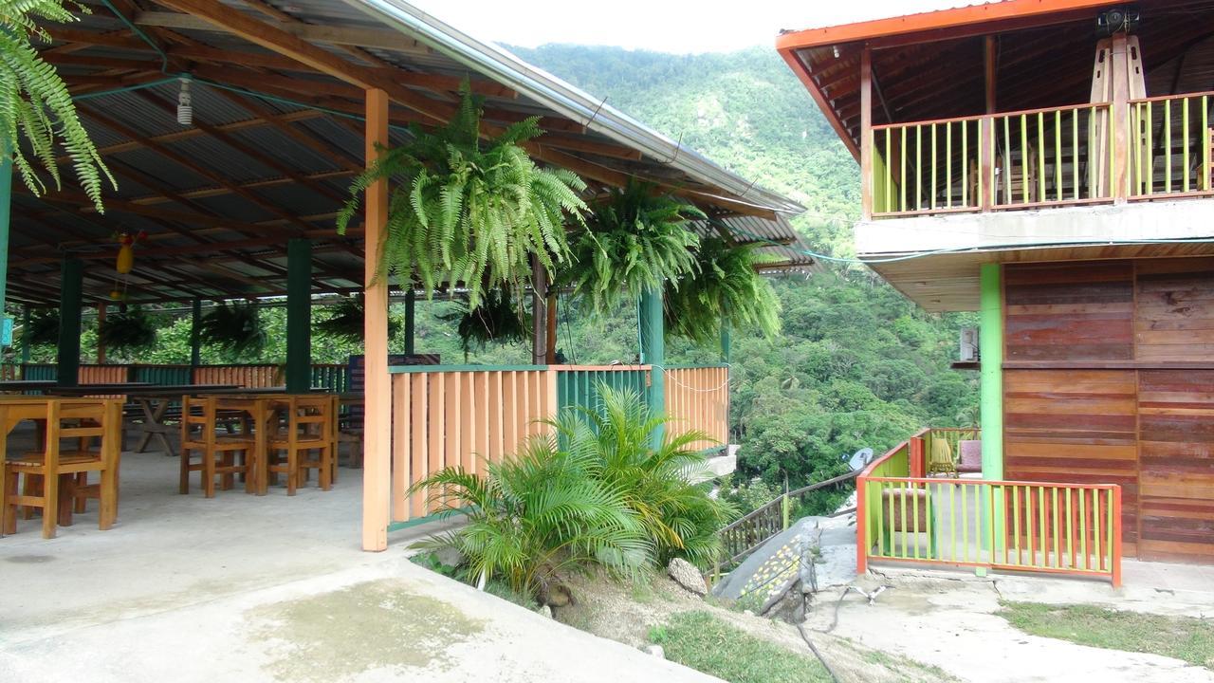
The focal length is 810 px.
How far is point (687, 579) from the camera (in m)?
5.414
